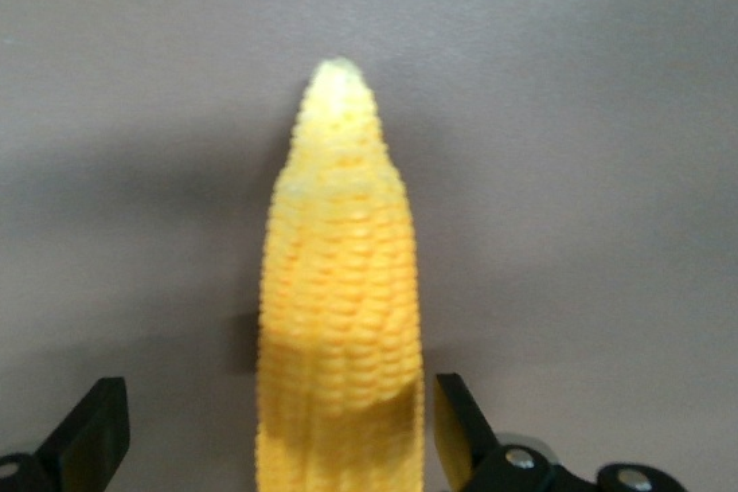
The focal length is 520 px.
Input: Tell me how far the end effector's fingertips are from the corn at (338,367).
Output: Close to 4.3 centimeters.
